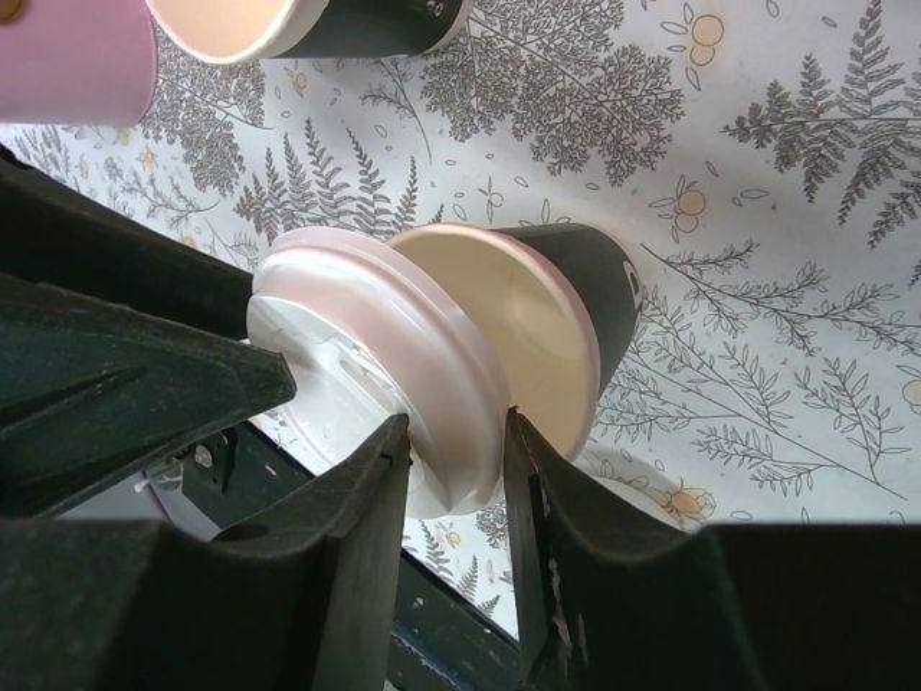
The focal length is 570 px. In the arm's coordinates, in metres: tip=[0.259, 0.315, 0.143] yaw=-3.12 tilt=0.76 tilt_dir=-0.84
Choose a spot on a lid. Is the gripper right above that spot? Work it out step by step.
Lid: pixel (376, 341)
Going straight down, the gripper lands at: (455, 424)
Error right in the image ≈ -0.010 m
Error up in the image ≈ 0.026 m
Image right, in the arm's axes = (cos(yaw), sin(yaw)) = (cos(-3.12), sin(-3.12)) = (-1.000, -0.022)
Image up, in the arm's axes = (-sin(yaw), cos(yaw)) = (0.022, -1.000)
Move = error right × image right + error up × image up = -0.010 × (-1.000, -0.022) + 0.026 × (0.022, -1.000) = (0.011, -0.026) m
New position = tip + move = (0.259, 0.315) + (0.011, -0.026) = (0.270, 0.289) m
Distance to move = √(0.011² + (-0.026)²) = 0.028 m
Lined up (within 0.02 m)? 0.028 ≥ 0.02, so no
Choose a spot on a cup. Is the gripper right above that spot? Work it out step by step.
Cup: pixel (222, 32)
Going straight down, the gripper lands at: (455, 424)
Error right in the image ≈ -0.107 m
Error up in the image ≈ 0.107 m
Image right, in the arm's axes = (cos(yaw), sin(yaw)) = (cos(-3.12), sin(-3.12)) = (-1.000, -0.022)
Image up, in the arm's axes = (-sin(yaw), cos(yaw)) = (0.022, -1.000)
Move = error right × image right + error up × image up = -0.107 × (-1.000, -0.022) + 0.107 × (0.022, -1.000) = (0.109, -0.105) m
New position = tip + move = (0.259, 0.315) + (0.109, -0.105) = (0.368, 0.210) m
Distance to move = √(0.109² + (-0.105)²) = 0.151 m
Lined up (within 0.02 m)? 0.151 ≥ 0.02, so no
